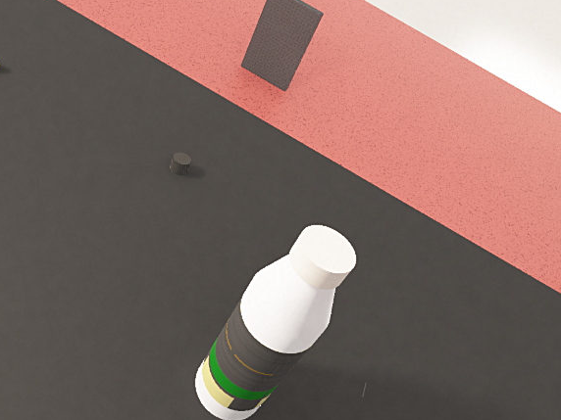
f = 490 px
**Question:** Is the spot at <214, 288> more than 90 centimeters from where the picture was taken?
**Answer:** no

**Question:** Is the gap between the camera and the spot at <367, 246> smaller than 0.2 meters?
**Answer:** no

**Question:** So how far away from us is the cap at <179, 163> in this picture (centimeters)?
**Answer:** 44.9 centimeters

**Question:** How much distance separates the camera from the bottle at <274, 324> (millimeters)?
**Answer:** 248 millimeters

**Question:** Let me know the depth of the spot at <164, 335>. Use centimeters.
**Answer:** 33.7 centimeters

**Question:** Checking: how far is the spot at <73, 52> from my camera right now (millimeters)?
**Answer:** 527 millimeters

